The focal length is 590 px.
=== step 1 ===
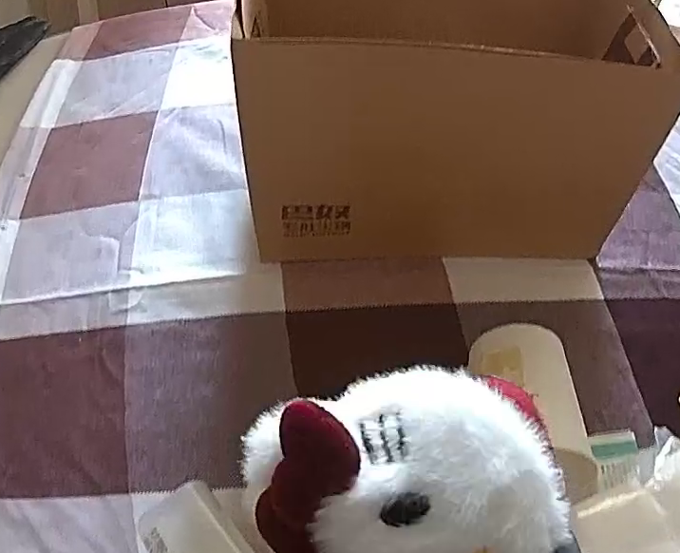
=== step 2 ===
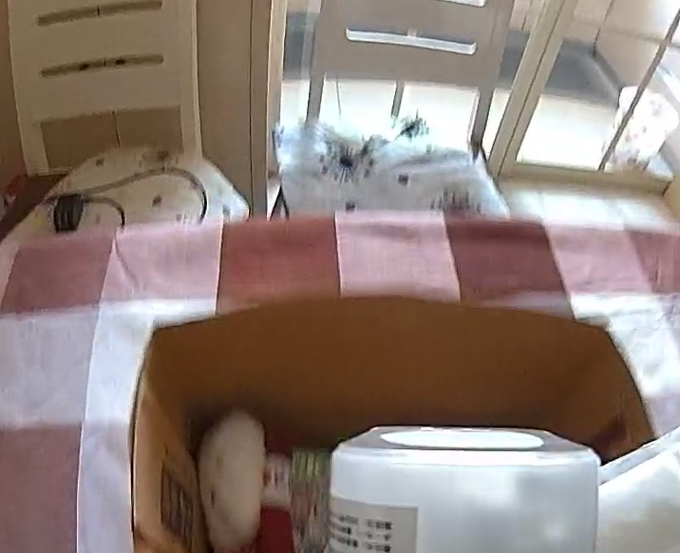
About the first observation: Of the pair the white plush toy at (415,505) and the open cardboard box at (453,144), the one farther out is the open cardboard box.
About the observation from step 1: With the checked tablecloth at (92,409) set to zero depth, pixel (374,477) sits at -0.197 m.
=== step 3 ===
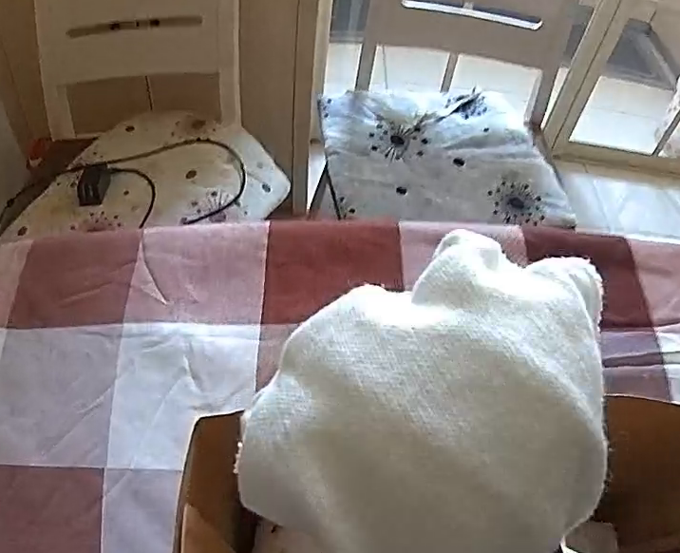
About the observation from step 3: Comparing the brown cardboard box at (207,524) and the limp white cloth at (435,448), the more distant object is the brown cardboard box.
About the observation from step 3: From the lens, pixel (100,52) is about 0.978 m away.
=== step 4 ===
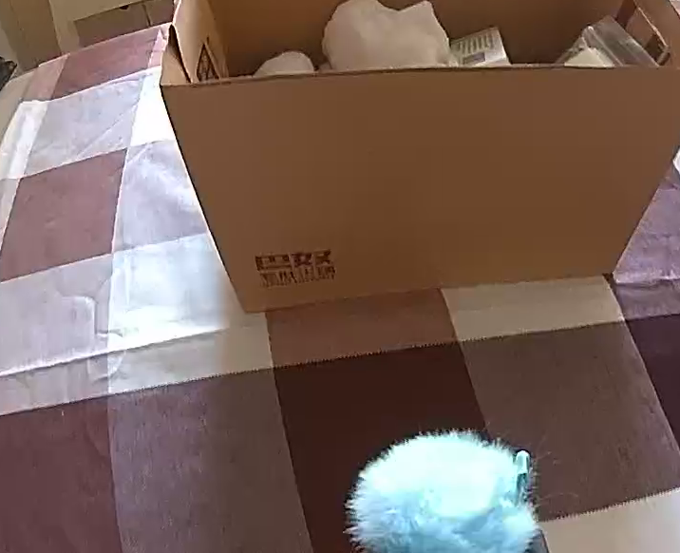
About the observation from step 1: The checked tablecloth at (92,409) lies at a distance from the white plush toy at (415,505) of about 0.252 m.
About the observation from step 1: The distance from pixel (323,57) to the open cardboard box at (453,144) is 0.080 m.
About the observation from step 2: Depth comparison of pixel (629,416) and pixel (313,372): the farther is pixel (313,372).
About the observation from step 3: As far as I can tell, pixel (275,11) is 0.902 m from the camera.
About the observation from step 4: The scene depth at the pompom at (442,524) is 0.099 m.
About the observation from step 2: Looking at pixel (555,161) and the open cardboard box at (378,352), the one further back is pixel (555,161).
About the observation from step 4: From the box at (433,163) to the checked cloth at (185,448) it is 0.189 m.
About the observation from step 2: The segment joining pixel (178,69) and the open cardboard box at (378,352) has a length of 0.838 m.
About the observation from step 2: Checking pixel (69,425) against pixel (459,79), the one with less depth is pixel (69,425).
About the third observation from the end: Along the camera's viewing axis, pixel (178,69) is 0.959 m out.
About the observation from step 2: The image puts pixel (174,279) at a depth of 0.478 m.
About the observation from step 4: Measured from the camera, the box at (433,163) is 0.243 m away.
